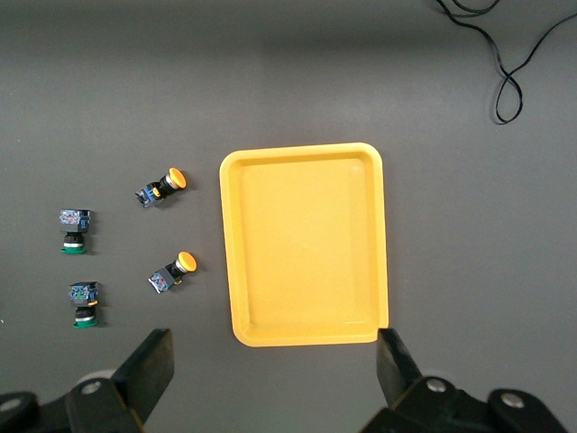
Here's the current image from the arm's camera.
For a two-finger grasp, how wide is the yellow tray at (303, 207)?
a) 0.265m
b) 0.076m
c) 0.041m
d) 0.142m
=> a
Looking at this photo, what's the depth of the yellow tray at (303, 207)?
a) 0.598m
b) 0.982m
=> a
